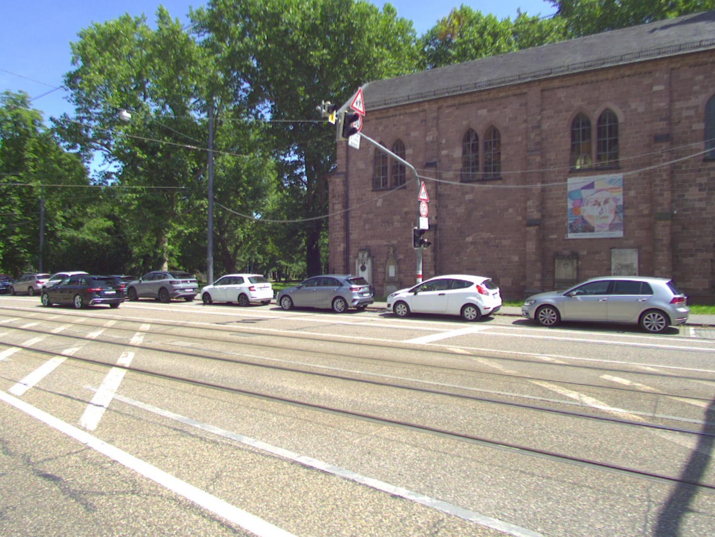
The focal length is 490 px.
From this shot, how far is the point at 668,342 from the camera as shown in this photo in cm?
1227

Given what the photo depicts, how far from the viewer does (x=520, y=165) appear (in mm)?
22407

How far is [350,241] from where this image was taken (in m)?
25.9

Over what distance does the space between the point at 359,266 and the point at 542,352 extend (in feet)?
52.1

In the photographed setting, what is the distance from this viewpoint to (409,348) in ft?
33.3

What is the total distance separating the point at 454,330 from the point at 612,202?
1089cm

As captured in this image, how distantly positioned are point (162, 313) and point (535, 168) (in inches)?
672

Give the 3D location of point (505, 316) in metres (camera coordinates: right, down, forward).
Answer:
(5.19, 1.63, 17.82)

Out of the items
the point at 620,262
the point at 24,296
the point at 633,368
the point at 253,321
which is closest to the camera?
the point at 633,368

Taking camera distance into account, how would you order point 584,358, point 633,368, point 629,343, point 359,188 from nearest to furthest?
1. point 633,368
2. point 584,358
3. point 629,343
4. point 359,188

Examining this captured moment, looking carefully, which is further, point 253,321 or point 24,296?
point 24,296

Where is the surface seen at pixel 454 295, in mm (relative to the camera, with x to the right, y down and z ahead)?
(3168, 851, 16504)

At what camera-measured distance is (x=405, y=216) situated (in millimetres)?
24630

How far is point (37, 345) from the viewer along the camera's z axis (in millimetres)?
10189

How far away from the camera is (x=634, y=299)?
14000 millimetres

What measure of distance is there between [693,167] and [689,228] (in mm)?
2250

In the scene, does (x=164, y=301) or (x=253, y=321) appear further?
(x=164, y=301)

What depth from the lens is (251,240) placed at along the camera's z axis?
65.8 metres

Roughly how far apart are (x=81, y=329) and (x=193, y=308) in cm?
960

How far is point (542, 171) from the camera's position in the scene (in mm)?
22009

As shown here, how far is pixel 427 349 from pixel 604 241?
1425 cm

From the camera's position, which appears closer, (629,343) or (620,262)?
(629,343)

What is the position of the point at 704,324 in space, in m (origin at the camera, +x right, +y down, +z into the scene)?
(10.04, 1.57, 15.15)
